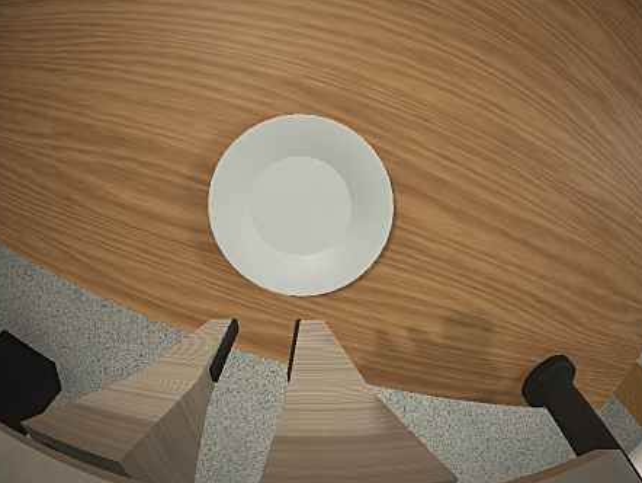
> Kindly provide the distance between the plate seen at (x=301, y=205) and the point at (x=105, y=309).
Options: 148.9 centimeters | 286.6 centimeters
148.9 centimeters
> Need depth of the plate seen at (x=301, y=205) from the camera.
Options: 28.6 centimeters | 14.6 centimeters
28.6 centimeters
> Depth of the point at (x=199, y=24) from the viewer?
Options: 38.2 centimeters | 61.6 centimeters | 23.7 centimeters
23.7 centimeters
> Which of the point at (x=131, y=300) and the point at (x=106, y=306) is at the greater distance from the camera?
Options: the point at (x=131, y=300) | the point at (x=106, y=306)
the point at (x=106, y=306)
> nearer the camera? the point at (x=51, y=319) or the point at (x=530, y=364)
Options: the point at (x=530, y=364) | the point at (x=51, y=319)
the point at (x=530, y=364)
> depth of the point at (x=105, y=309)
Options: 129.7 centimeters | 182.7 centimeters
129.7 centimeters
